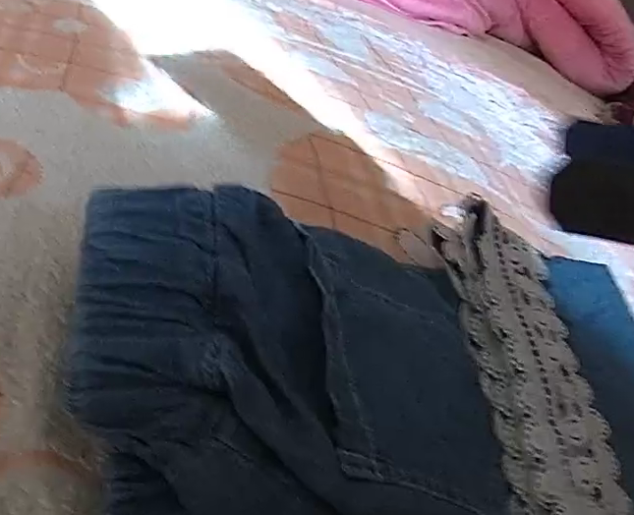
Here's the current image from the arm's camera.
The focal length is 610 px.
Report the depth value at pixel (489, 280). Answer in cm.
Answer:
Approximately 28.7 cm.
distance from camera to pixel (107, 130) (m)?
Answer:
The camera is 0.297 m from pixel (107, 130).
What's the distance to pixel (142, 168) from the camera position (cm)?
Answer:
28.2 cm from the camera.
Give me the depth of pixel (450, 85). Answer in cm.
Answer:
The depth is 66.7 cm.
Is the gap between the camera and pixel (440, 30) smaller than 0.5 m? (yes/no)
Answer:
No.
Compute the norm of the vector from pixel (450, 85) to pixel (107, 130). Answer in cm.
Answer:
Roughly 47.1 cm.
